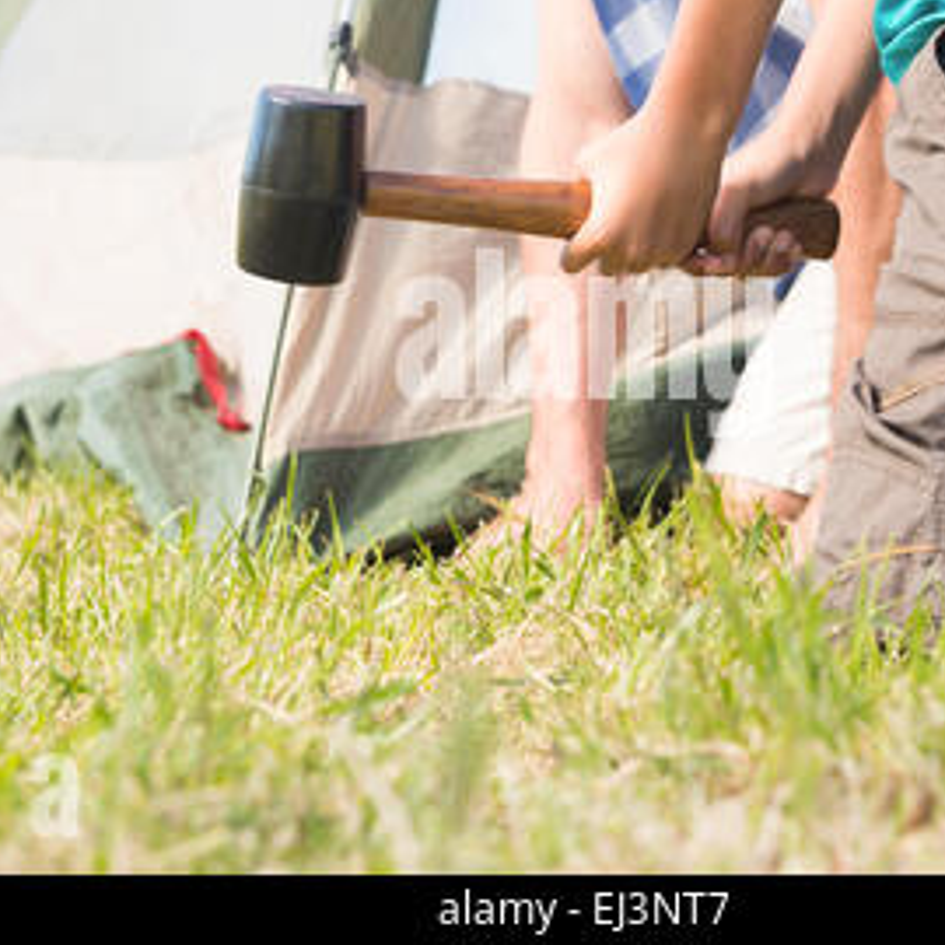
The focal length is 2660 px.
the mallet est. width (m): 0.10
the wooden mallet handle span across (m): 0.03
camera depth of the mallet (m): 1.49
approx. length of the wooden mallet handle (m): 0.26
